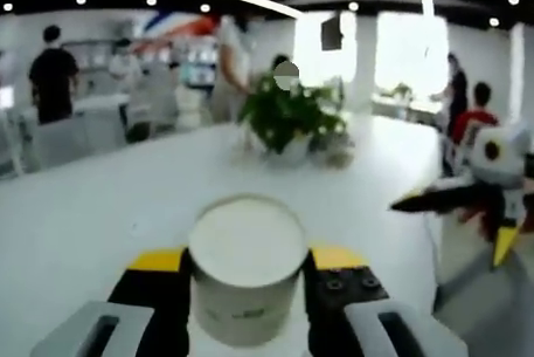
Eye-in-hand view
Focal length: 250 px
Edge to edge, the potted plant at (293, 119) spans 331 millimetres.
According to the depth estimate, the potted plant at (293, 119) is 811 millimetres from the camera.
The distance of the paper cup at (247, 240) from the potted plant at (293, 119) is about 742 millimetres.
